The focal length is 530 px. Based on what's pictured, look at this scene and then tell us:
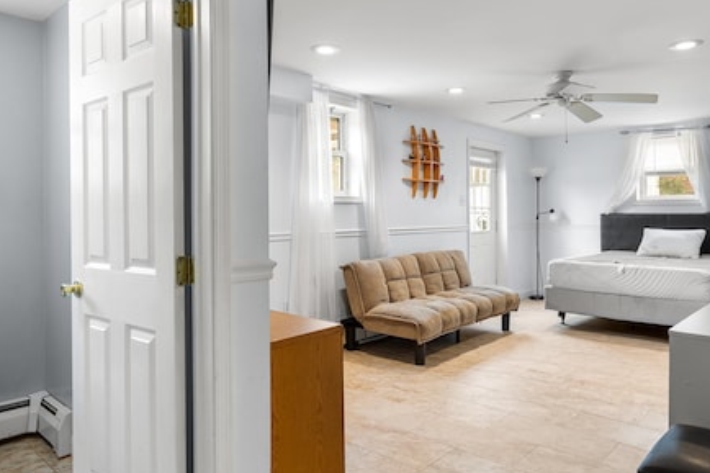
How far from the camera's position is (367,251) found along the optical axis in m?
5.19

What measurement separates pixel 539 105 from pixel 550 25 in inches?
75.1

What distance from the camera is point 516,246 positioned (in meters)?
7.49

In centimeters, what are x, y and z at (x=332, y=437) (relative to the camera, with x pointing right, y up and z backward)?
(-9, -79, -210)

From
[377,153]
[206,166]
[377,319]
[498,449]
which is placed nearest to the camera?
[206,166]

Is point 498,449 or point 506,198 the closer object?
point 498,449

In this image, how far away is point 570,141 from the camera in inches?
293

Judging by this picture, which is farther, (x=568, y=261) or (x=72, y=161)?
(x=568, y=261)

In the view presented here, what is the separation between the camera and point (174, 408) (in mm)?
1613

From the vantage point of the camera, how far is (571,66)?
4.07 metres

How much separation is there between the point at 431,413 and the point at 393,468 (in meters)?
0.76

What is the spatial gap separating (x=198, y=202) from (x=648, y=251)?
6.14 meters

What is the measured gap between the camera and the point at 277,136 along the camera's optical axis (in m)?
4.36

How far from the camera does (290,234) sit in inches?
176

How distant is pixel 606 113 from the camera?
5917 mm

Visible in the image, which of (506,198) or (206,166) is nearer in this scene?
(206,166)

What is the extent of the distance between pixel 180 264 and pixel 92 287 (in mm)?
545

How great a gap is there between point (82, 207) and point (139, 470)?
0.96 meters

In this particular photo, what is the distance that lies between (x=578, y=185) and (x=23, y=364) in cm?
682

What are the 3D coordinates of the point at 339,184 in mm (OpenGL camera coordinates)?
(-147, 494, -5050)

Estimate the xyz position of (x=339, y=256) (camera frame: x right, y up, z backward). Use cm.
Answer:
(-14, -18, -493)

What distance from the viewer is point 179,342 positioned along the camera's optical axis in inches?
63.5

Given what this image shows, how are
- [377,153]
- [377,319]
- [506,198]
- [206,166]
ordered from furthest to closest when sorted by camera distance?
[506,198], [377,153], [377,319], [206,166]
